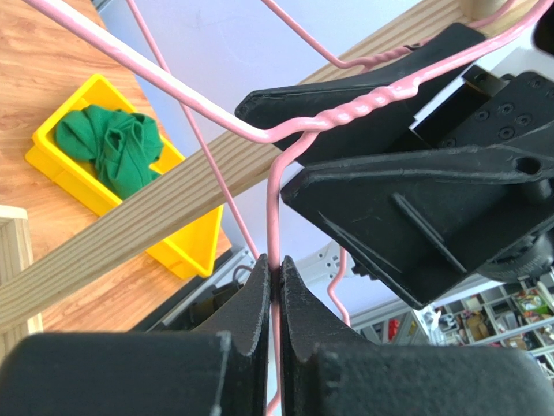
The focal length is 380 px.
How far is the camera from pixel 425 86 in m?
0.167

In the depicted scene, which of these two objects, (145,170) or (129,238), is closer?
(129,238)

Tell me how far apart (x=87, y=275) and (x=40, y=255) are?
221 mm

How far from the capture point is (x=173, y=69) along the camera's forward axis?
931 millimetres

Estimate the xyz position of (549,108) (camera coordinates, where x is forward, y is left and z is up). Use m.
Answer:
(0.150, -0.110, 0.040)

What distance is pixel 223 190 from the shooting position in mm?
290

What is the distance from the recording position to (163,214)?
1.031 feet

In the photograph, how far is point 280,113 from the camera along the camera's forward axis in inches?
6.00

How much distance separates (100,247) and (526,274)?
33.2 centimetres

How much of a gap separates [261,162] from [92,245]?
7.47 inches

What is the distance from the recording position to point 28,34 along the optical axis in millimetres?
680

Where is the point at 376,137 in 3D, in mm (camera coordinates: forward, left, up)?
(179, -48, 34)

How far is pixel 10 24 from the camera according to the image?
653mm

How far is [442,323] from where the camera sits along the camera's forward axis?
305.9 centimetres

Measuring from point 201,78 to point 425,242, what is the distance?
0.876 metres

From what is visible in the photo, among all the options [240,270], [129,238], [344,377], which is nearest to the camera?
[344,377]

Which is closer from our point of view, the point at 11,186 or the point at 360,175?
the point at 360,175
